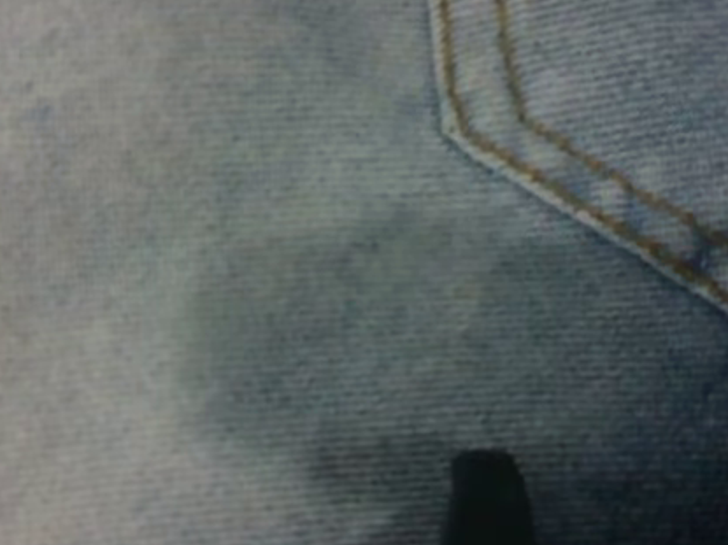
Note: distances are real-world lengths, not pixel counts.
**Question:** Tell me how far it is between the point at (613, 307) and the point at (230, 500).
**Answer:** Roughly 5.0 centimetres.

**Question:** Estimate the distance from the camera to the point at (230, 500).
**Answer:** About 12.3 centimetres from the camera.

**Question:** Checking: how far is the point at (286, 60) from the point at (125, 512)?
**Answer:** Roughly 5.9 centimetres in a straight line.

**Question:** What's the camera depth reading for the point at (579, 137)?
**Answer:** About 12.7 centimetres from the camera.

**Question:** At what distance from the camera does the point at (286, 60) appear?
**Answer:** 13.7 centimetres or so.

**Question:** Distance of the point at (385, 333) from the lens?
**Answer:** 12.9 centimetres or so.

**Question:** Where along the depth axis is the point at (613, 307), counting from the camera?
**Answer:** I'd estimate 12.8 centimetres.

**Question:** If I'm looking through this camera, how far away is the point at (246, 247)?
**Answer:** 13.1 centimetres from the camera.

